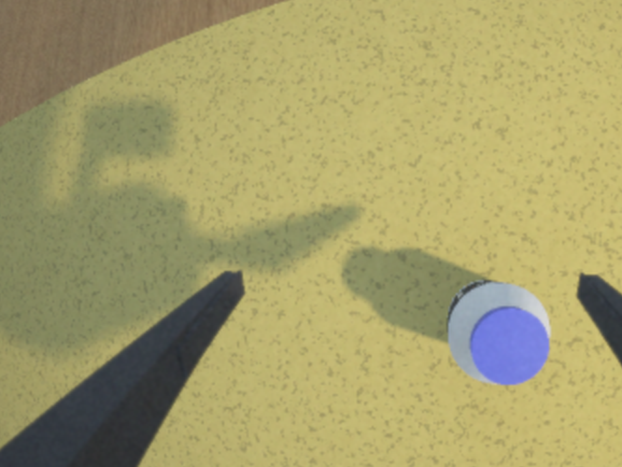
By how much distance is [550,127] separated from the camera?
0.258 m

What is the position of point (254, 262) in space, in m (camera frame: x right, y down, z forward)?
(-0.040, 0.020, 0.312)

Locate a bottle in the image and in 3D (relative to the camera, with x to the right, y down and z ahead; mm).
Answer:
(499, 335), at (68, 39, 151)

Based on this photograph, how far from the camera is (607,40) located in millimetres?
247

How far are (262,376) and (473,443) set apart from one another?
15.0 cm

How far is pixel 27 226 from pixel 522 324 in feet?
1.456

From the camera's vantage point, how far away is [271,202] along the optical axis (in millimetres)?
312

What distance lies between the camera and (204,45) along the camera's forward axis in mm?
346

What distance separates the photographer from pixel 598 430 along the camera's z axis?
0.758 ft

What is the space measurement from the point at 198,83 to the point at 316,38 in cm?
10.3

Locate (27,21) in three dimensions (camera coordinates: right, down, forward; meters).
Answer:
(-1.555, -1.013, 1.827)

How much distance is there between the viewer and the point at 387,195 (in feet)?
0.944

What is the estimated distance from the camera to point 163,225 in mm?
338

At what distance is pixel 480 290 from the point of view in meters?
0.186
